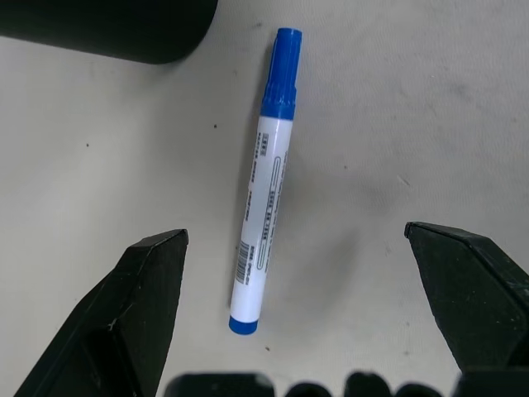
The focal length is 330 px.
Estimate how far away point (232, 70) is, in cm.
13.1
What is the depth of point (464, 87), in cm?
10.6
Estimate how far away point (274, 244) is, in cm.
14.3
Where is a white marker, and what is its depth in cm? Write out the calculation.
Position in the image: (264, 178)
Opposite edges: (240, 334), (291, 28)
Size in the image = √((291 − 240)² + (334 − 28)²) = 310 px
Physical size ≈ 13.2 cm
Depth = focal length × physical size ÷ size in the image = 330 × 13.2 ÷ 310 = 14.1 cm
